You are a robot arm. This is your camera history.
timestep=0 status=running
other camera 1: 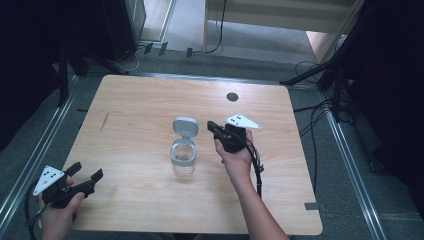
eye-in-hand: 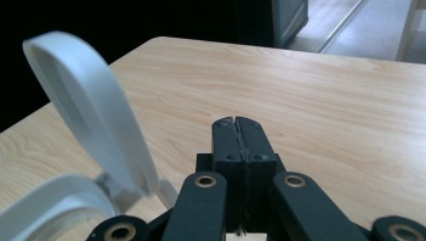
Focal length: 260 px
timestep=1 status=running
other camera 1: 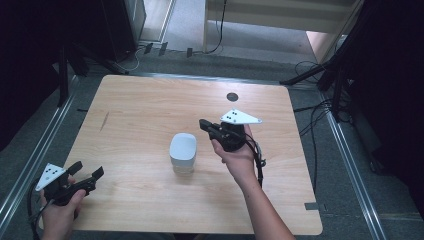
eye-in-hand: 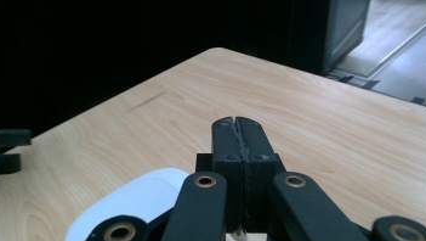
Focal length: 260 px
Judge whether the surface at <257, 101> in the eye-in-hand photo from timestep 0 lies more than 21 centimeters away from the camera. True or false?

true

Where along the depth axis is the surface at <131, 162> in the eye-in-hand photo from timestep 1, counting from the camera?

About 36.5 centimeters from the camera.

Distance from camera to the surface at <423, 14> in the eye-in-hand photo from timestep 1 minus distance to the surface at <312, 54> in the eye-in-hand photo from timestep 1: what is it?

Around 73.7 centimeters, I think.

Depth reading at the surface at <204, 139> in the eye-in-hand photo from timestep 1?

Roughly 38.0 centimeters.

